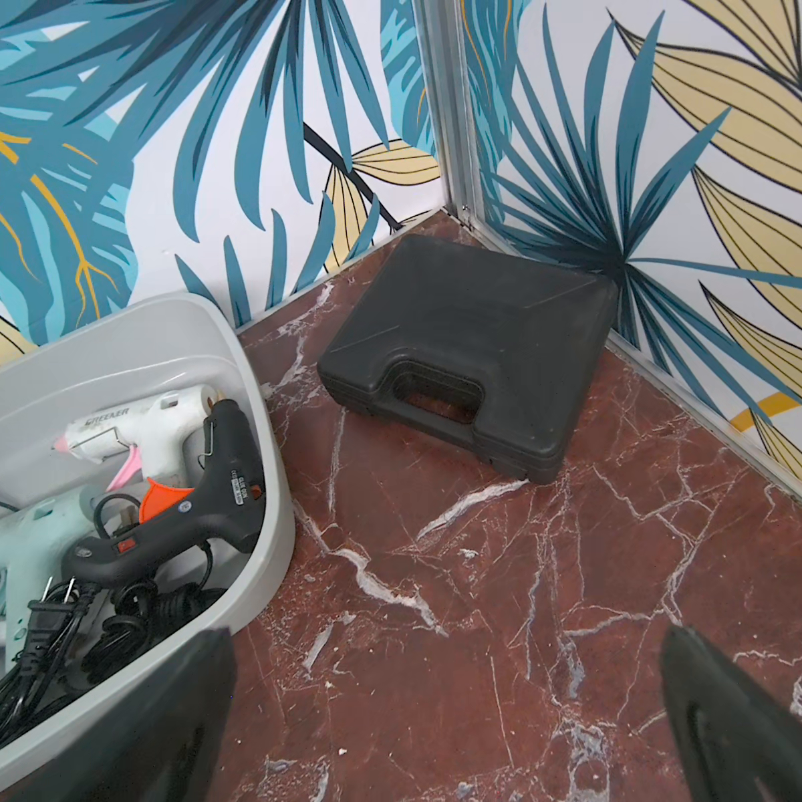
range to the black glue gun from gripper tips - 0.335 m.
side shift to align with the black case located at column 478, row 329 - 0.028 m to the right.
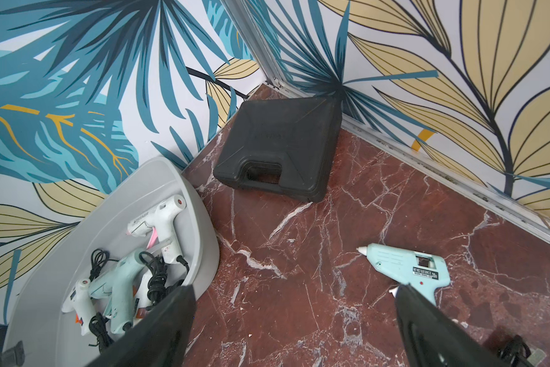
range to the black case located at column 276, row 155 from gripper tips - 0.307 m.
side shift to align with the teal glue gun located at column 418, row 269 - 0.163 m to the right.
